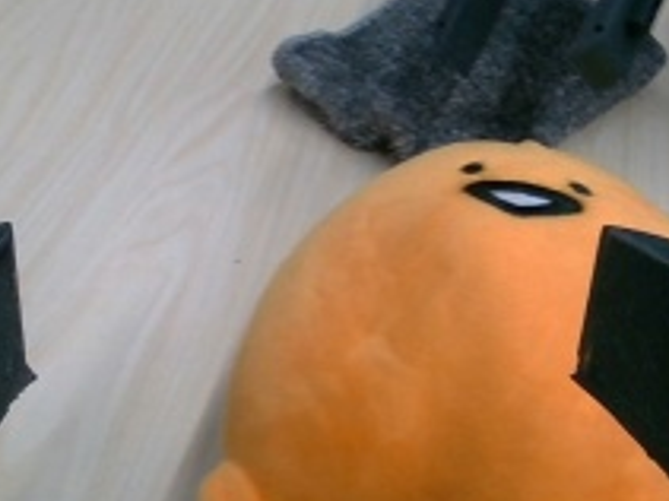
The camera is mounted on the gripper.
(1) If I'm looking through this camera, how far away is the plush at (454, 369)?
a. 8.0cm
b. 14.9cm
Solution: b
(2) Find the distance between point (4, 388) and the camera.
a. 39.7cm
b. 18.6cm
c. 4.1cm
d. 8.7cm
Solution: d
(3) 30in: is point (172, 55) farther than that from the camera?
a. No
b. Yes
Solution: a
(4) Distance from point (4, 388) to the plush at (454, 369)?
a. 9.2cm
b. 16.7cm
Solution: a
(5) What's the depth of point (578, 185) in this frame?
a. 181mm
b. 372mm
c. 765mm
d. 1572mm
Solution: a
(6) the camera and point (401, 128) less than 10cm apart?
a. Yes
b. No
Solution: b
